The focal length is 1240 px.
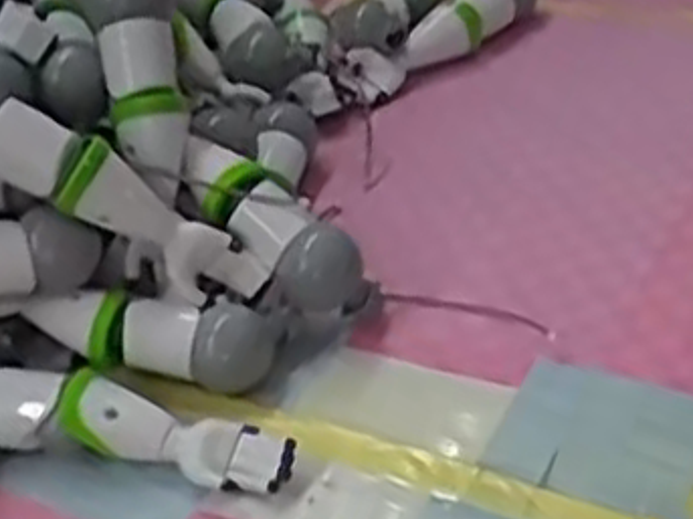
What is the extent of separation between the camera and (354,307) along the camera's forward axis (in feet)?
1.766

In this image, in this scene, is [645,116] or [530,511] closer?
[530,511]

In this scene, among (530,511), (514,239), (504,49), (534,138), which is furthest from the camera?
(504,49)

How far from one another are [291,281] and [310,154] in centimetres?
13.1

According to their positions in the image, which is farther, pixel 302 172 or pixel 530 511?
pixel 302 172

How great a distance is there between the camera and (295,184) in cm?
62.6

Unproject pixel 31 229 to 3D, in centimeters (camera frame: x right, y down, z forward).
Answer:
(-12.6, -1.2, 50.5)

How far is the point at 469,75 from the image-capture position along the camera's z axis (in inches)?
28.16

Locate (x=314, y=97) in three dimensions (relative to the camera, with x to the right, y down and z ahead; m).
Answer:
(-0.017, -0.087, 0.676)

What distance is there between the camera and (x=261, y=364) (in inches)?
20.11

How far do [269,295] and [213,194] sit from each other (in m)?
0.049

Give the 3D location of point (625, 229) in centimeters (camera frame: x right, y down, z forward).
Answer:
(13.0, -1.4, 57.4)

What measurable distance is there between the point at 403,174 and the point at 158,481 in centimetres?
21.8

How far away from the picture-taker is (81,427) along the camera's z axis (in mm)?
480

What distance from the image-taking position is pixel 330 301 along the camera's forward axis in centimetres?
54.0

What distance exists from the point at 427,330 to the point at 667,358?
0.103 metres

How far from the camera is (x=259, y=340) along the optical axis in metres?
0.516

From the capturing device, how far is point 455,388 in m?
0.509

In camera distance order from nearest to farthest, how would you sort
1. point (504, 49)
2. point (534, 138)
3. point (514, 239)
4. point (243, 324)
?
1. point (243, 324)
2. point (514, 239)
3. point (534, 138)
4. point (504, 49)

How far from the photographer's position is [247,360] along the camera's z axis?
50.8cm

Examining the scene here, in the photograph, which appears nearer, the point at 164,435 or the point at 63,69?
the point at 164,435

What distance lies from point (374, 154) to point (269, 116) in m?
0.057

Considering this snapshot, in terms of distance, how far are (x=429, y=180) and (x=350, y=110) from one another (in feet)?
0.259
